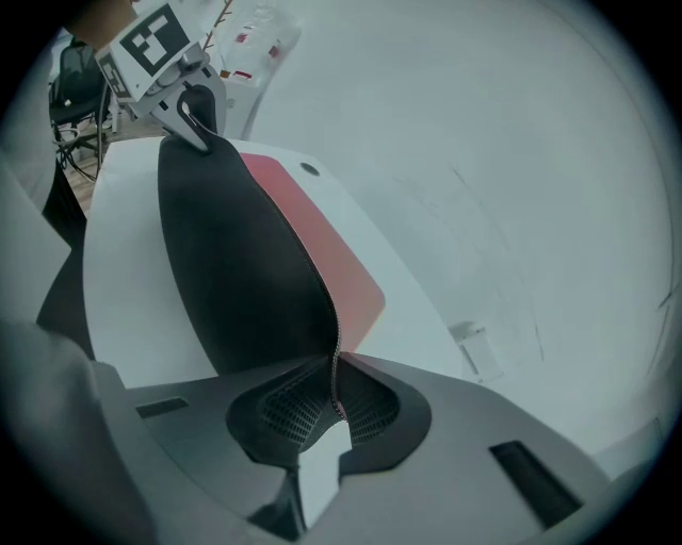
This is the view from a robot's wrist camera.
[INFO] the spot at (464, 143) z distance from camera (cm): 35.9
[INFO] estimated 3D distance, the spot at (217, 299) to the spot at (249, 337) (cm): 4.8
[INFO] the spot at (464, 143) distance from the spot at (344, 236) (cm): 52.3
